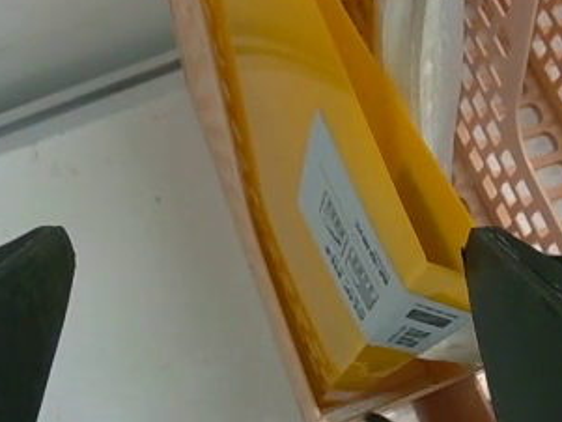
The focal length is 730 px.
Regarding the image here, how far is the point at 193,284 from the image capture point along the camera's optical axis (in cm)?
46.0

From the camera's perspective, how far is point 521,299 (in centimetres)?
11.5

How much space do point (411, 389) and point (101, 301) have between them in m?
0.19

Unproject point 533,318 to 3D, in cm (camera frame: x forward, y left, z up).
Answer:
(11.0, -3.8, -1.6)

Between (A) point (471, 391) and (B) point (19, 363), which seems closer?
(B) point (19, 363)

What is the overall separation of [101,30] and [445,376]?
32.8cm

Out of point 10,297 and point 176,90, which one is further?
point 176,90

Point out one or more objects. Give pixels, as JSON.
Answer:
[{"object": "flat yellow plastic folder", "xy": [273, 79]}]

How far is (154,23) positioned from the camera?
1.731 feet

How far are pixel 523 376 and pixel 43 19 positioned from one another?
44.3 centimetres

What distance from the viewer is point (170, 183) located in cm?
48.2

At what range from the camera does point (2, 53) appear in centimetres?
49.3

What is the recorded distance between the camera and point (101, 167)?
0.48 m

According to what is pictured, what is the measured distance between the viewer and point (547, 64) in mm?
503

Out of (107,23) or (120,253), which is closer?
(120,253)

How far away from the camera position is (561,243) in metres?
0.41

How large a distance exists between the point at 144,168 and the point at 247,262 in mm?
94

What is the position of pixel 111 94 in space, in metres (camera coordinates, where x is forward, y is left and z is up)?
(0.519, 0.121, 0.084)
